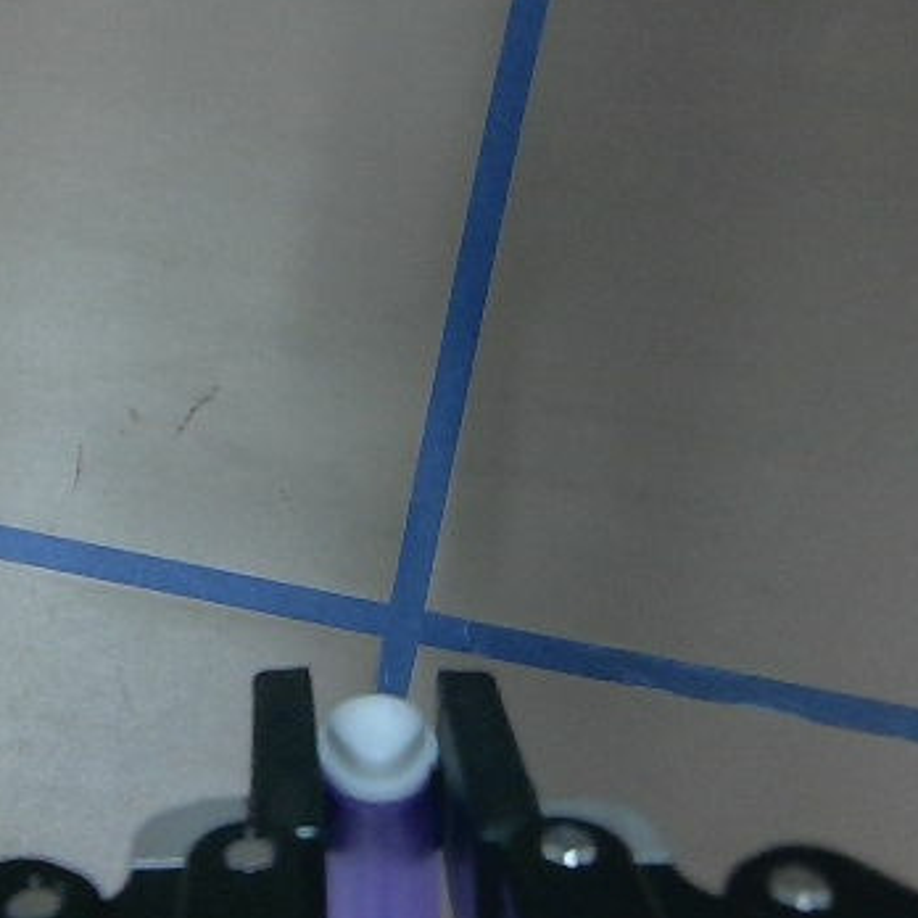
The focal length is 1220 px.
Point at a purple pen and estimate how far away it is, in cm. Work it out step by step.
Location: (373, 739)
Opposite edges: (330, 818), (438, 813)
Size in the image = √((438 - 330)² + (818 - 813)²) = 108 px
True size ≈ 1.2 cm
Depth = focal length × true size / size in the image = 1220 × 1.2 / 108 = 13.6 cm
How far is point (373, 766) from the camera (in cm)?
13.2
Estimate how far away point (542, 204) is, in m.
0.34
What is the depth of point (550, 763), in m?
0.36
